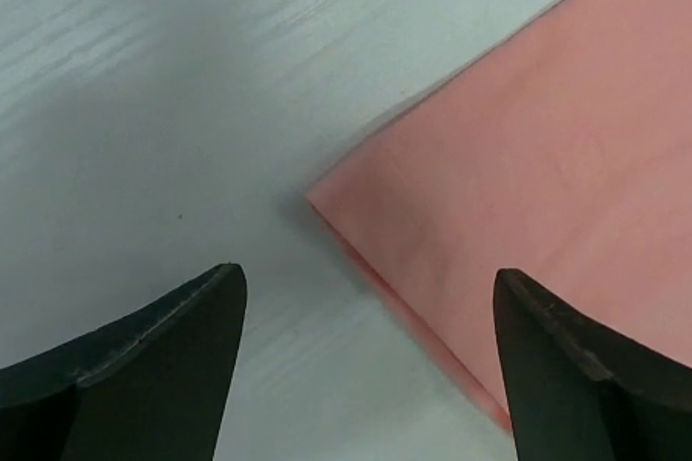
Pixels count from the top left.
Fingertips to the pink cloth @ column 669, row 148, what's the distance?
about 11.6 centimeters
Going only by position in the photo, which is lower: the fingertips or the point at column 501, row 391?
the point at column 501, row 391
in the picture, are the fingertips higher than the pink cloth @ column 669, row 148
no
